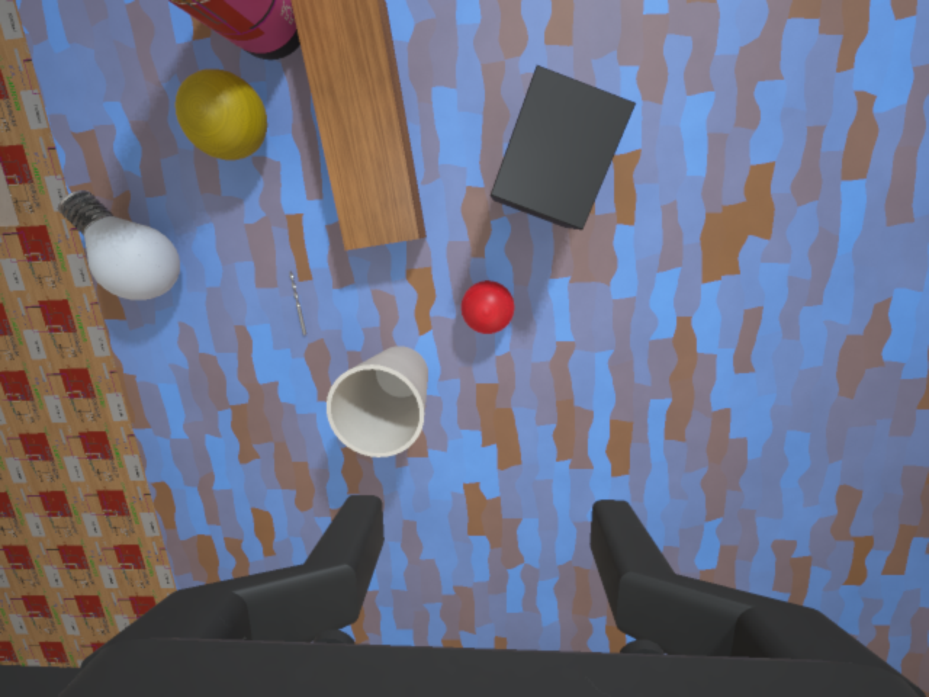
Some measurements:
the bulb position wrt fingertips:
Left: 25.7 centimeters; up: 4.8 centimeters; forward: 23.5 centimeters.
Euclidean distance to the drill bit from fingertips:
32.3 centimeters.
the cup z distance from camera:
37.9 centimeters.
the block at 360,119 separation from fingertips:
29.4 centimeters.
